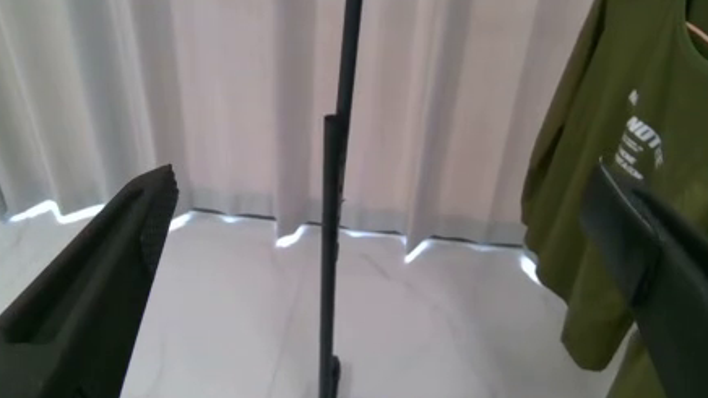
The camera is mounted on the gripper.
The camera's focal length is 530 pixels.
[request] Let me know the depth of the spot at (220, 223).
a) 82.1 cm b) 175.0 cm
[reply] b
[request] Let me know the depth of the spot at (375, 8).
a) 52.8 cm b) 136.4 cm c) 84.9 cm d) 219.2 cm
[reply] b
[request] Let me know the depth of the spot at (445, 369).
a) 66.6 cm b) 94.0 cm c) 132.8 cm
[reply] c
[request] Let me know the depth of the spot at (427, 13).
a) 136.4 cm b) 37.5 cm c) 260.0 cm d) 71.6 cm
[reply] a
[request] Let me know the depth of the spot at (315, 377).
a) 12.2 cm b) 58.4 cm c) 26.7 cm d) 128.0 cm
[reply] d
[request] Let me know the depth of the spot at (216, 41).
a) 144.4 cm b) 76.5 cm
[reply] a
